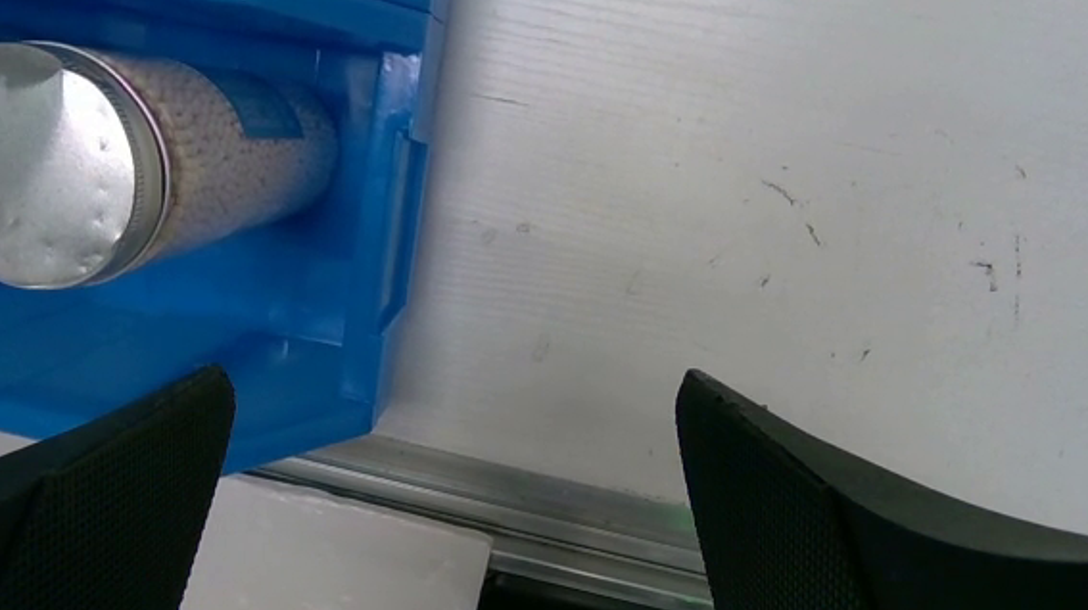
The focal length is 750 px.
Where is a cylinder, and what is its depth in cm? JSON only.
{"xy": [71, 165], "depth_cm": 17.0}
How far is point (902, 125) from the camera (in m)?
0.286
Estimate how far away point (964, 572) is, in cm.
6.0
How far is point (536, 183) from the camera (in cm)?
30.9
